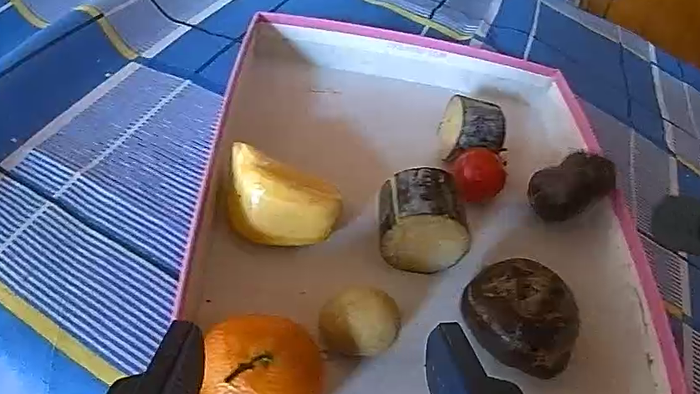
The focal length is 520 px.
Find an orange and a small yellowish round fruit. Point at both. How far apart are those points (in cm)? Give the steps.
Orange: at (263, 366), depth: about 13.7 cm
Small yellowish round fruit: at (360, 321), depth: about 16.5 cm
Gap across the image: about 3.0 cm
Depth gap = 16.5 - 13.7 = 2.8 cm
Total distance = sqrt(gap across the image^2 + depth gap^2) = sqrt(3.0^2 + 2.8^2) = 4.1 cm
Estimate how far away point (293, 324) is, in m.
0.153
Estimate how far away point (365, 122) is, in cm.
26.7
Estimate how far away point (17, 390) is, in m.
0.153
